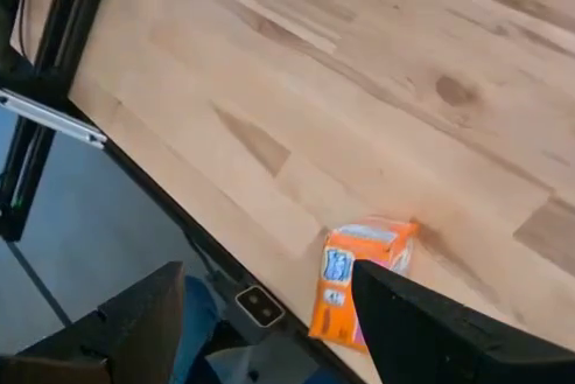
The fingertips would come level with the orange box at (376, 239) after a forward move of 0.114 m.
The sideways correction needed to align the end effector with the orange box is 0.074 m right.
